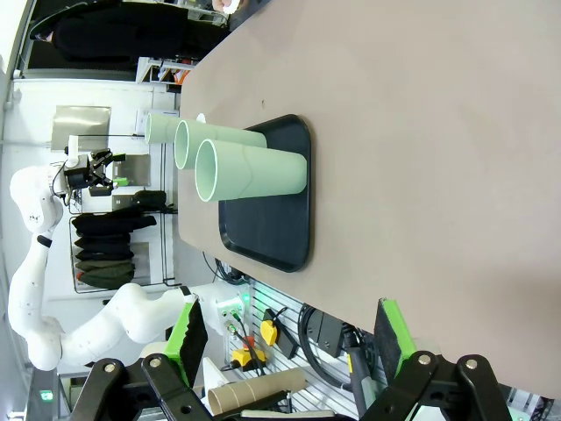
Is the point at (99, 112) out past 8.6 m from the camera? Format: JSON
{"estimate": false}

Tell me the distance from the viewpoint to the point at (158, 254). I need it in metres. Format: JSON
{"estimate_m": 4.212}

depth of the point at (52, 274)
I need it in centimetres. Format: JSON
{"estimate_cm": 334.0}

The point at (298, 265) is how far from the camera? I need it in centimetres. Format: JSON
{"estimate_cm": 50.6}

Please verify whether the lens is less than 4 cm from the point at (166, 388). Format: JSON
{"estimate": false}

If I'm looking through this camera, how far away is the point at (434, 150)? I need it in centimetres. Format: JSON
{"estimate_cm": 31.5}

